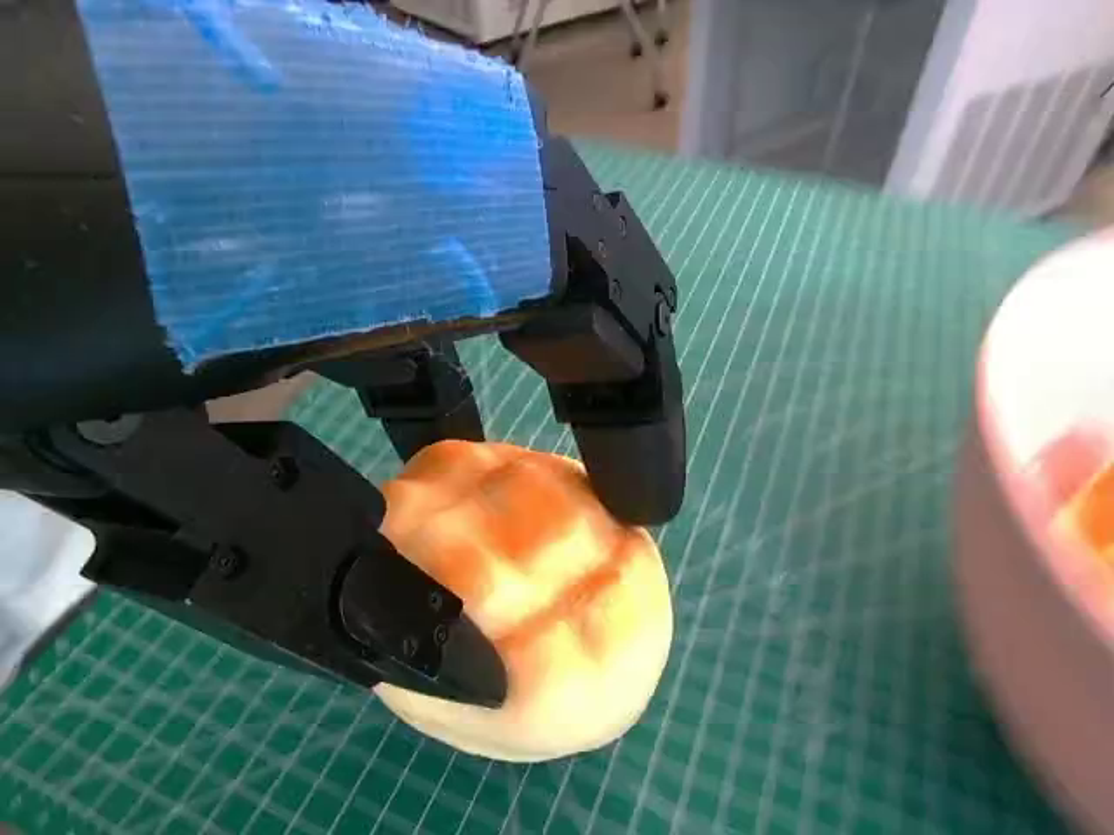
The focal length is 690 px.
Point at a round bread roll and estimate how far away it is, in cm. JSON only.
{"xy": [594, 651], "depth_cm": 13.2}
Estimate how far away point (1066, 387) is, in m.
0.187
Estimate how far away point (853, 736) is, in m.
0.178
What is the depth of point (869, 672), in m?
0.190
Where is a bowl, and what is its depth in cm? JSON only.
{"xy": [1034, 590], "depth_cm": 11.5}
